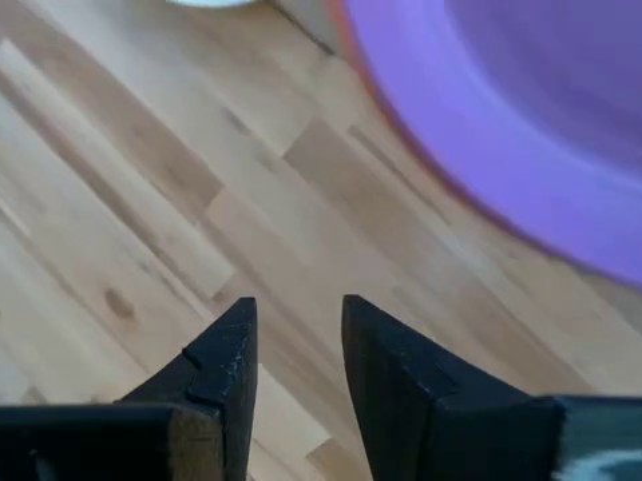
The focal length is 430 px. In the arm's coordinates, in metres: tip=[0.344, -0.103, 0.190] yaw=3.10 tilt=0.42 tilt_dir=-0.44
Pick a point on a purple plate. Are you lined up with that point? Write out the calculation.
Purple plate: at (532, 134)
Spot straight below the gripper: (389, 215)
Offset right in the image ≈ 0.079 m
Offset up in the image ≈ 0.052 m
Image right, in the arm's axes = (cos(yaw), sin(yaw)) = (cos(3.10), sin(3.10)) = (-0.999, 0.042)
Image up, in the arm's axes = (-sin(yaw), cos(yaw)) = (-0.042, -0.999)
Move = offset right × image right + offset up × image up = 0.079 × (-0.999, 0.042) + 0.052 × (-0.042, -0.999) = (-0.081, -0.049) m
New position = tip + move = (0.344, -0.103) + (-0.081, -0.049) = (0.263, -0.152) m
Distance to move = √((-0.081)² + (-0.049)²) = 0.095 m
Lined up (within 0.02 m)? 0.095 ≥ 0.02, so no
